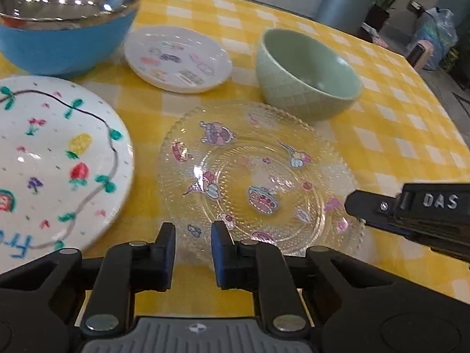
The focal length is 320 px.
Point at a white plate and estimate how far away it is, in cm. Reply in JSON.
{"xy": [172, 57], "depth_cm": 27.5}
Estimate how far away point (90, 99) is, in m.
0.211
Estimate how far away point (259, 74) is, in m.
0.245
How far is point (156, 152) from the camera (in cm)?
21.0
